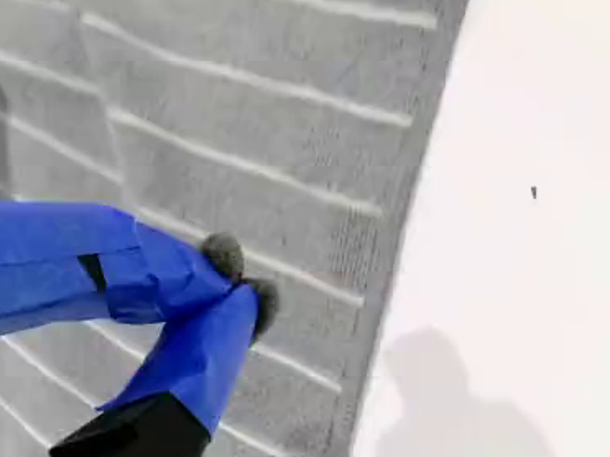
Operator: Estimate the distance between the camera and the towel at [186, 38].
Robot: Roughly 0.234 m
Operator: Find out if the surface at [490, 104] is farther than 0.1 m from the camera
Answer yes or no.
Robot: Yes
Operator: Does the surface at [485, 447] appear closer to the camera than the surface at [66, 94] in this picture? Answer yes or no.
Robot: Yes
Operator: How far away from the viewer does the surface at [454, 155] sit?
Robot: Roughly 0.187 m
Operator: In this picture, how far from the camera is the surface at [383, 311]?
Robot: Roughly 0.200 m
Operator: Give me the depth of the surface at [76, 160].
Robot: Roughly 0.265 m
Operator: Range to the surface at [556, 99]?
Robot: Roughly 0.172 m
